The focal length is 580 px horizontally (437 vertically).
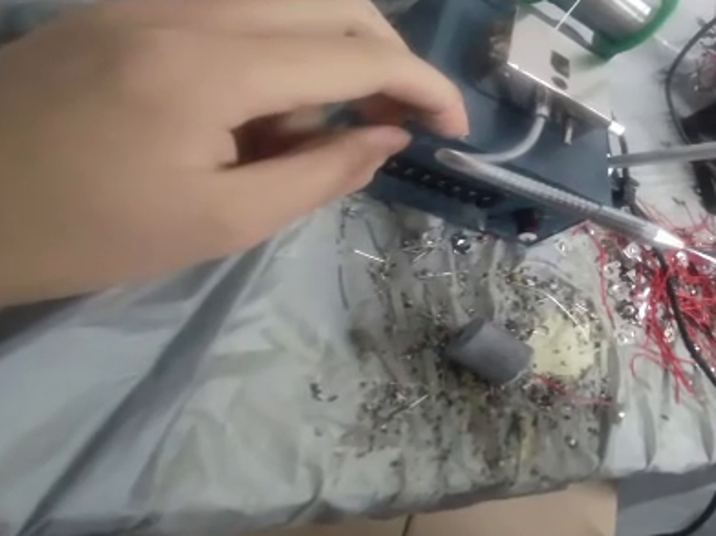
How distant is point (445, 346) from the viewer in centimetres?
26.8

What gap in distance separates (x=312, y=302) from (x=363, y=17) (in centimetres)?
14.1

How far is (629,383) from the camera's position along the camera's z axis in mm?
302

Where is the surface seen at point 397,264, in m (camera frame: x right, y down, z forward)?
(0.016, -0.002, 0.278)

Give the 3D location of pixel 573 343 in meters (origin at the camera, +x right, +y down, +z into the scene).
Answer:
(0.105, 0.056, 0.302)

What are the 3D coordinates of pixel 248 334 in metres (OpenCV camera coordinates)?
(-0.032, 0.028, 0.241)

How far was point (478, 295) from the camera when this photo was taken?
287 millimetres

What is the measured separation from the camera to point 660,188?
1.403 feet

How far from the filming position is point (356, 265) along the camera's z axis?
0.886 ft

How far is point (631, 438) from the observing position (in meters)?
0.286

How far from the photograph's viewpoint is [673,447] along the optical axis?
0.297 m

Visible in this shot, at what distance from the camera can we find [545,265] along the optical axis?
0.311 m

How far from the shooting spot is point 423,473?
9.52 inches
